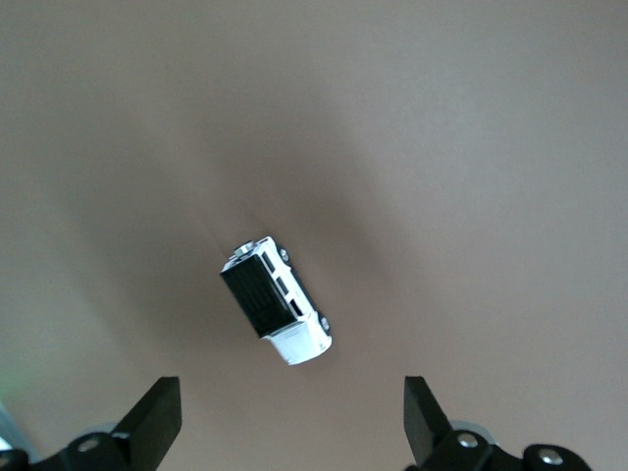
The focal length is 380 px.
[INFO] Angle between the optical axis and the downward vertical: 17°
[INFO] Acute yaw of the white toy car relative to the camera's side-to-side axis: 59°
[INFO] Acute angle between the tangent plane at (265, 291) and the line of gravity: 89°
